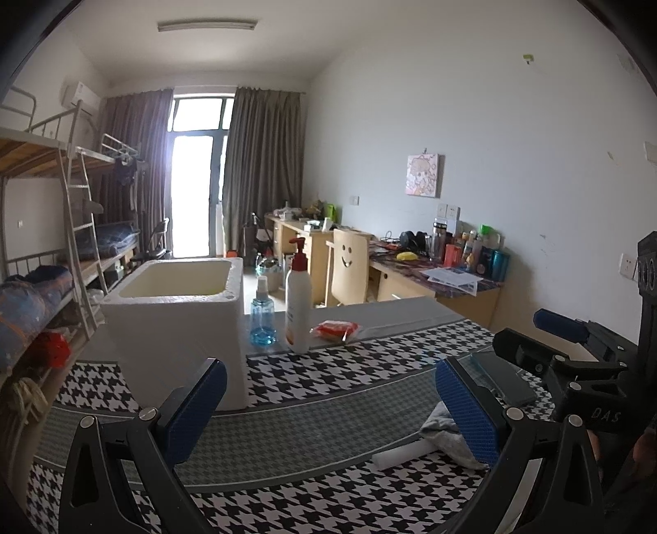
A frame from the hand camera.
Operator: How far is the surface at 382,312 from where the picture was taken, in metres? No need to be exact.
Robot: 0.62 m.
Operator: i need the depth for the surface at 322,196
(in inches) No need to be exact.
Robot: 116 in.
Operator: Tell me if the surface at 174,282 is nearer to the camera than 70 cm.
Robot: Yes.
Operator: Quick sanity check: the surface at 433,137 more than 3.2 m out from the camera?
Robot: No.
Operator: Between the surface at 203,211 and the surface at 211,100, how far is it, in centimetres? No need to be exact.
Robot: 177 cm.
